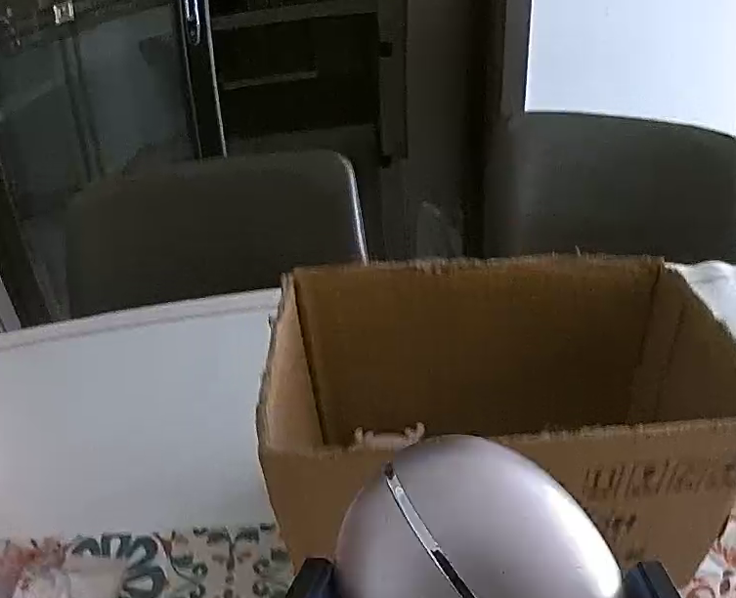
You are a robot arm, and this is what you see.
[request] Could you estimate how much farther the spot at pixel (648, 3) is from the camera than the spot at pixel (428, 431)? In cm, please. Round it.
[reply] 78
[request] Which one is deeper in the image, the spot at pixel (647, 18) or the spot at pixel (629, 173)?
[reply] spot at pixel (647, 18)
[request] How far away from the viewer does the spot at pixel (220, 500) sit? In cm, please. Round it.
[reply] 41
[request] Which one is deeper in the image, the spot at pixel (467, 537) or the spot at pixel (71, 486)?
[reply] spot at pixel (71, 486)
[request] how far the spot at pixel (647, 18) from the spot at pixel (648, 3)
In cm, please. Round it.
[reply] 4
